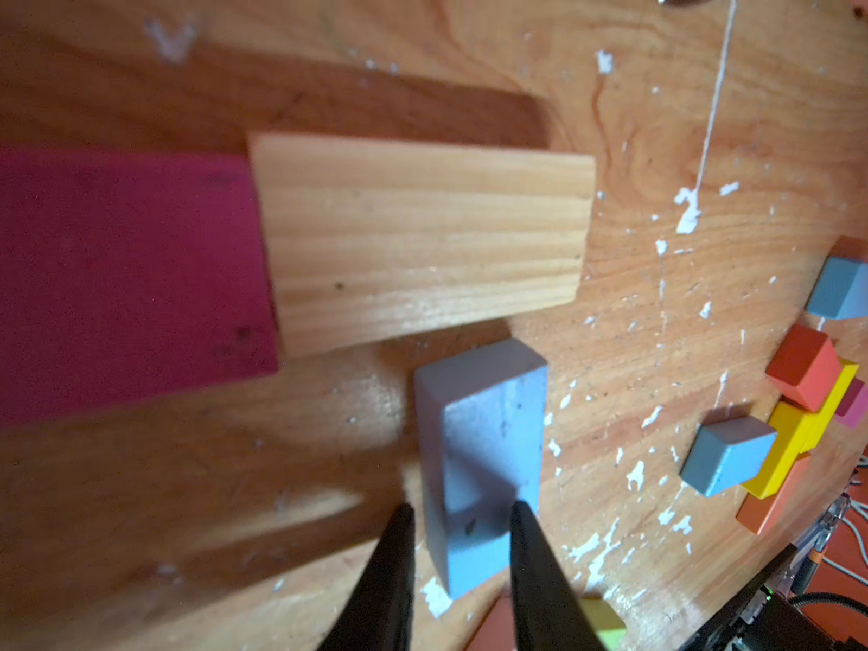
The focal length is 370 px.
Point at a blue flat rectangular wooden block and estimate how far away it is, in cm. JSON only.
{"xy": [484, 445], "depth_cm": 8.1}
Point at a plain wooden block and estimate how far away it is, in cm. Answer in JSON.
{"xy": [419, 241], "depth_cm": 5.8}
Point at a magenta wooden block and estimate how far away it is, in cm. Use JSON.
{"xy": [94, 281], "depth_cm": 3.9}
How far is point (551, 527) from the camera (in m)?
0.137
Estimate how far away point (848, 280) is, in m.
0.178
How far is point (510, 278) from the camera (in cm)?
6.9
